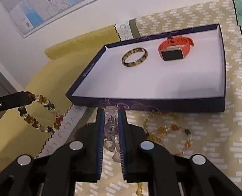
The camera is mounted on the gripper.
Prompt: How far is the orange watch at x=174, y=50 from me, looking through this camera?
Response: About 29.2 cm

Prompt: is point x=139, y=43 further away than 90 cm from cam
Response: No

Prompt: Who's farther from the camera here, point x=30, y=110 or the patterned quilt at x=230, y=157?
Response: Point x=30, y=110

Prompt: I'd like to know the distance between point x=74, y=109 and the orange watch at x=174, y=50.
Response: About 23.7 cm

